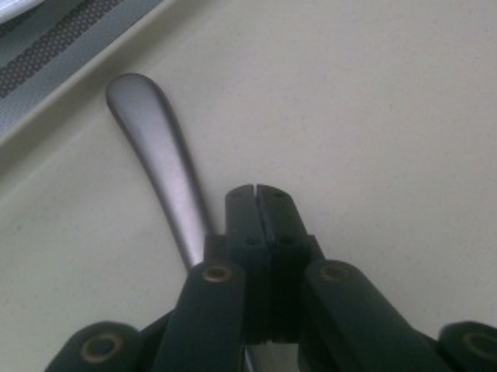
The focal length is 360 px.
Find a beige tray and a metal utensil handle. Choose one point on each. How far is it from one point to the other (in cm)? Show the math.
Beige tray: at (407, 119), depth ≈ 12.6 cm
Metal utensil handle: at (154, 135), depth ≈ 11.9 cm
Difference in the image plane ≈ 8.7 cm
Depth difference = 12.6 - 11.9 = 0.7 cm
Total distance = √(difference in the image plane² + depth difference²) = √(8.7² + 0.7²) = 8.7 cm
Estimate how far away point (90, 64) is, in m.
0.119
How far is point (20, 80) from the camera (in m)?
0.132
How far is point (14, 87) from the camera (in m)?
0.131
